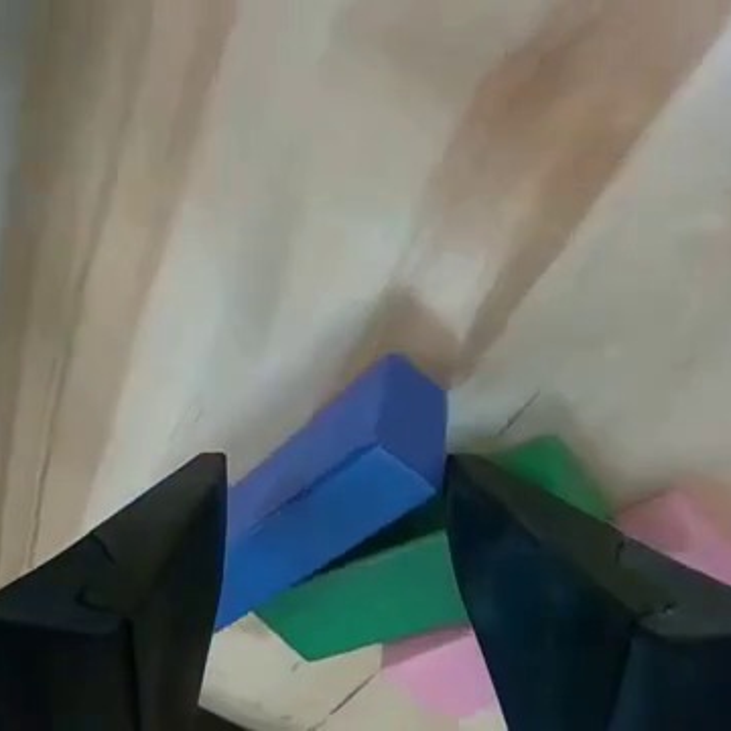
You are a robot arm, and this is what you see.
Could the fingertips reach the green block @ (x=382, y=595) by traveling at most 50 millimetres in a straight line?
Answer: yes
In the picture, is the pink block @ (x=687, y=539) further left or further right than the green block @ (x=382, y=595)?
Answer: right
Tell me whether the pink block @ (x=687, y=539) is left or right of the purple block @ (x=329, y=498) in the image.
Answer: right
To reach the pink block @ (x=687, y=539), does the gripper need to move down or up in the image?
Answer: down
